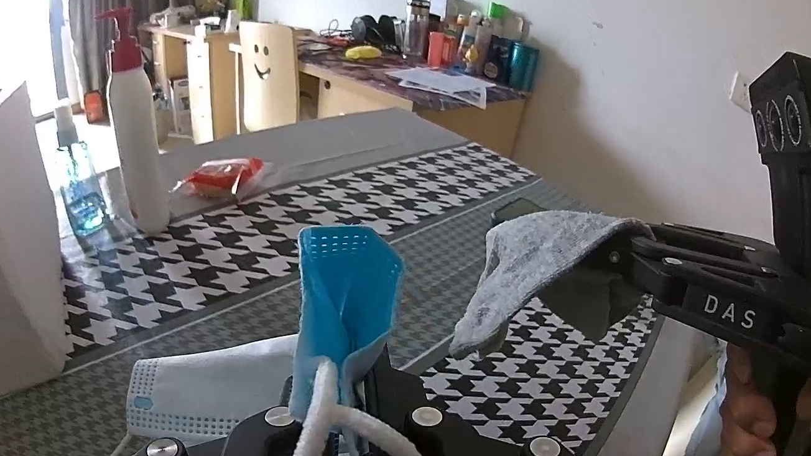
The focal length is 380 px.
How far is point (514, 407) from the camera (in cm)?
21.1
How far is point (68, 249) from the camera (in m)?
0.29
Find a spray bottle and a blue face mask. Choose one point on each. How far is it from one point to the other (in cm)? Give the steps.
Spray bottle: at (129, 91), depth ~ 24.5 cm
Blue face mask: at (349, 271), depth ~ 10.2 cm
Offset in the image plane ~ 21.3 cm
Depth offset = 24.5 - 10.2 = 14.3 cm
Straight-line distance = sqrt(offset in the image plane**2 + depth offset**2) = sqrt(21.3**2 + 14.3**2) = 25.7 cm
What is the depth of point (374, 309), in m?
0.10
